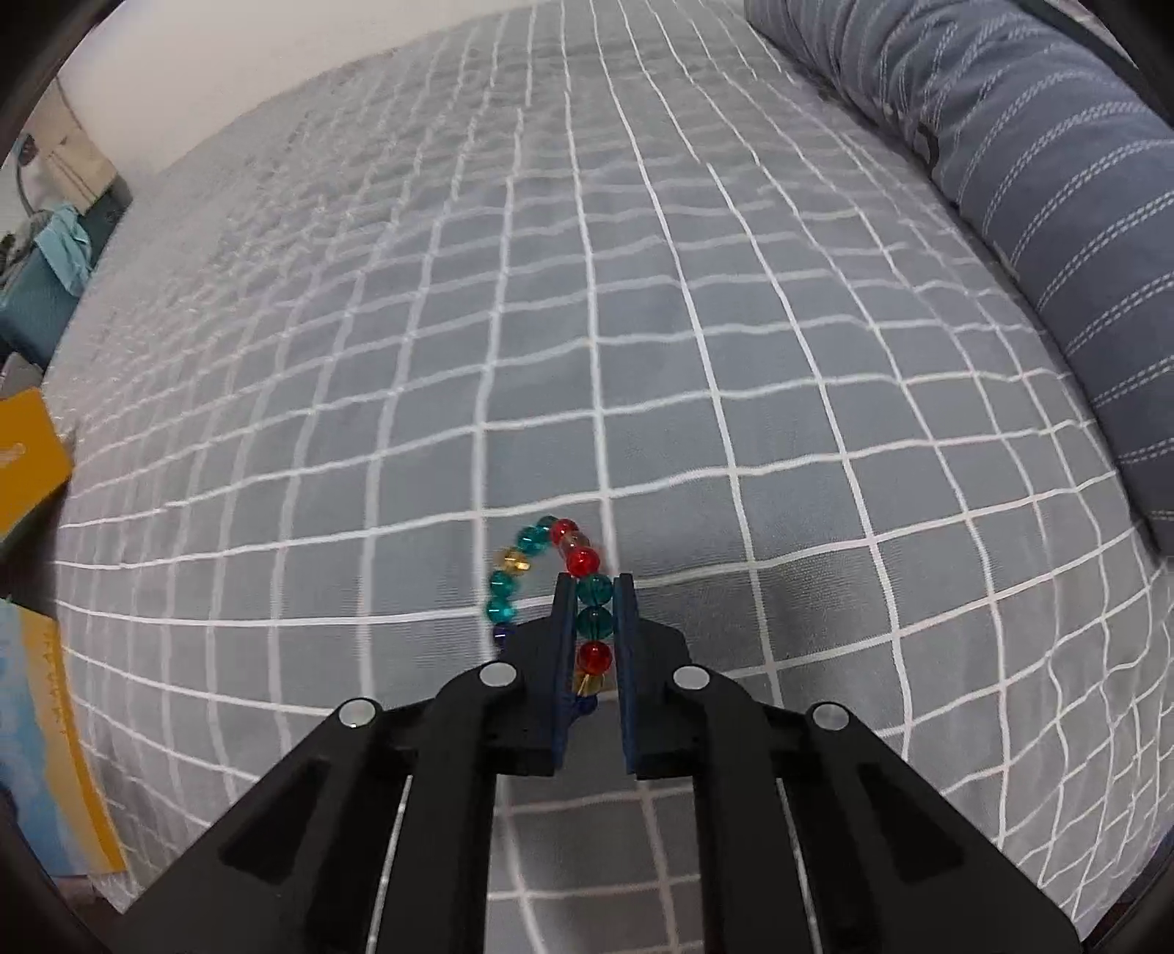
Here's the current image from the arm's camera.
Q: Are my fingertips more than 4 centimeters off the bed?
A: nope
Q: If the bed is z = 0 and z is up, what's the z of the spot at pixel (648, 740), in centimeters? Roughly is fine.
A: Its height is 7 centimeters.
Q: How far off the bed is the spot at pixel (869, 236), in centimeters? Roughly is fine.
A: Its height is 0 centimeters.
